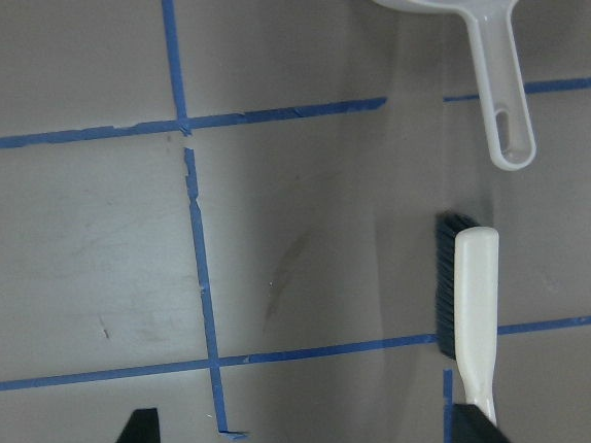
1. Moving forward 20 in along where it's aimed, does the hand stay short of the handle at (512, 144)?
no
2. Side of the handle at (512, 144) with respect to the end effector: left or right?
Confirmed: right.
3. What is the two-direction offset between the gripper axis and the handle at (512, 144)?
The gripper should go 6.9 in to the right and 4.5 in up.
